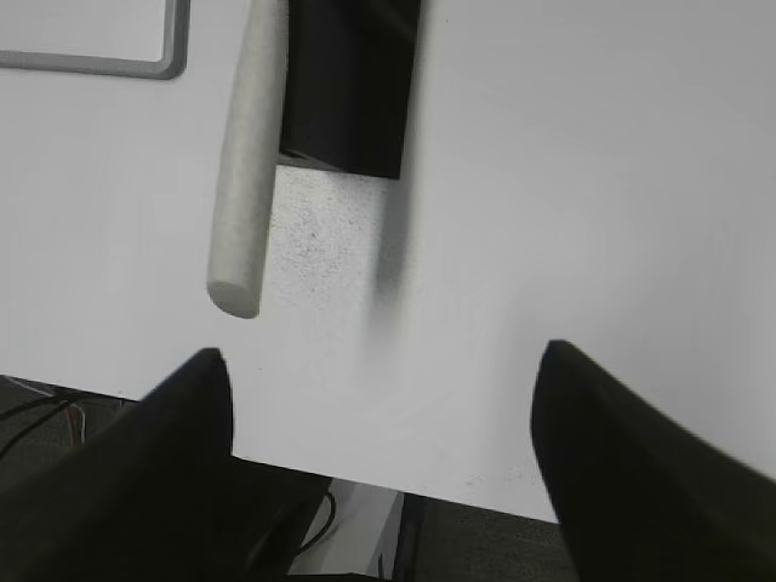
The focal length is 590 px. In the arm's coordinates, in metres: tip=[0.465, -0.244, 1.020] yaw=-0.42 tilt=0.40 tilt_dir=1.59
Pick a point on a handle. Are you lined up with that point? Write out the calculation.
Handle: pixel (243, 158)
Going straight down, the gripper lands at: (446, 285)
Error right in the image: about -0.063 m
Error up in the image: about 0.058 m
Image right, in the arm's axes = (cos(yaw), sin(yaw)) = (cos(-0.42), sin(-0.42)) = (0.913, -0.408)
Image up, in the arm's axes = (-sin(yaw), cos(yaw)) = (0.408, 0.913)
Move = error right * image right + error up * image up = -0.063 * (0.913, -0.408) + 0.058 * (0.408, 0.913) = (-0.034, 0.079) m
Goal = tip + move = (0.465, -0.244) + (-0.034, 0.079) = (0.431, -0.165) m
Length of the move = sqrt((-0.034)^2 + 0.079^2) = 0.086 m
Lined up (within 0.02 m)? 0.086 >= 0.02, so no
